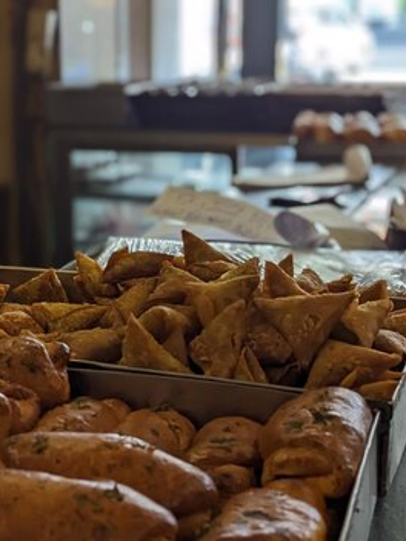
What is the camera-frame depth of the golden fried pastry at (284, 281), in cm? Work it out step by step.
Edges: (266, 261), (305, 295)
Actual size across the line of sight: about 5.8 cm
Size in pixels = sqrt((305 - 266)^2 + (295 - 261)^2) = 52 px
Focal length: about 1010 px
Distance = focal length * actual size / size in pixels = 1010 * 5.8 / 52 = 112.7 cm
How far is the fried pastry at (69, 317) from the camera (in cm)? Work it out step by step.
Edges: (29, 309), (107, 309)
Actual size across the line of sight: about 9.4 cm
Size in pixels = 107 - 29 = 78 px
Distance = focal length * actual size / size in pixels = 1010 * 9.4 / 78 = 121.7 cm
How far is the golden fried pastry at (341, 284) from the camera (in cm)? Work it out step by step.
Edges: (325, 290), (354, 281)
Actual size across the line of sight: about 3.7 cm
Size in pixels = sqrt((354 - 325)^2 + (290 - 281)^2) = 30 px
Distance = focal length * actual size / size in pixels = 1010 * 3.7 / 30 = 124.6 cm
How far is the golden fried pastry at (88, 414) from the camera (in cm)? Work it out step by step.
Edges: (44, 414), (127, 416)
Actual size across the line of sight: about 7.8 cm
Size in pixels = sqrt((127 - 44)^2 + (416 - 414)^2) = 83 px
Distance = focal length * actual size / size in pixels = 1010 * 7.8 / 83 = 94.9 cm
